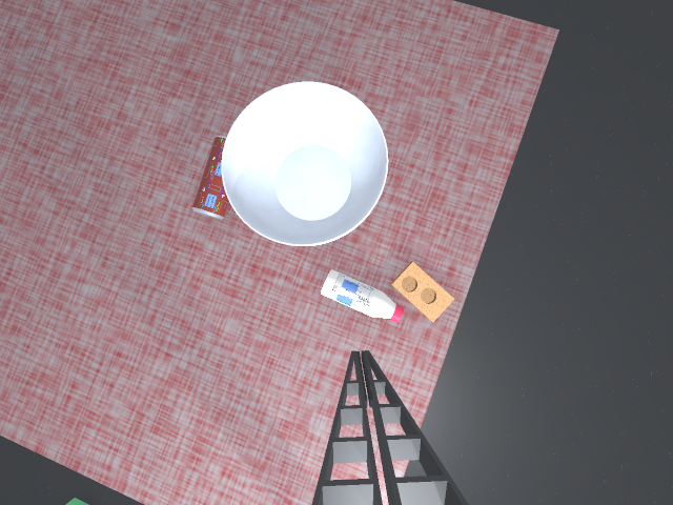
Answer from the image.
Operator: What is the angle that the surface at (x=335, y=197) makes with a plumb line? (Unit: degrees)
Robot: 90°
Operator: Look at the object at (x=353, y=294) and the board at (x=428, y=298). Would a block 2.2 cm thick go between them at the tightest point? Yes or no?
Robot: no
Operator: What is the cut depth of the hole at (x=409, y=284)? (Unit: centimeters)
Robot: 1.4 cm
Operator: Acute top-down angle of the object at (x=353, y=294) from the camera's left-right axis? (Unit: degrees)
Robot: 24°
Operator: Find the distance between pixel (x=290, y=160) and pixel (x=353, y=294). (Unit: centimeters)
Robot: 26.3 cm
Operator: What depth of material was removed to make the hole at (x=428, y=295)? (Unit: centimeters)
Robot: 1.2 cm
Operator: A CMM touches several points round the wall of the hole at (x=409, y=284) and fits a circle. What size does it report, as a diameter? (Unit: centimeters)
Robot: 2.6 cm
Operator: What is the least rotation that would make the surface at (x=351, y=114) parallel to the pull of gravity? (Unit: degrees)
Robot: 20°
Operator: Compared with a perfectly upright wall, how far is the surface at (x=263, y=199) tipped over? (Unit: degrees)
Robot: 41°
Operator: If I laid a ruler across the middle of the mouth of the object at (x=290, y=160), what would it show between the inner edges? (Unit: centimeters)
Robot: 24.1 cm
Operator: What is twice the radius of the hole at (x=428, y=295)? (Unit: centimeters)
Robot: 2.6 cm
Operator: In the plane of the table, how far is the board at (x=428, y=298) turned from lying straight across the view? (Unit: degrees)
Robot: 43°
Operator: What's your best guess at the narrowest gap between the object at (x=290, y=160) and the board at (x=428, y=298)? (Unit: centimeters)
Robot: 11.4 cm
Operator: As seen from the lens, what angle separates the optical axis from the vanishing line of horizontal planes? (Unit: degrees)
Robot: 84°
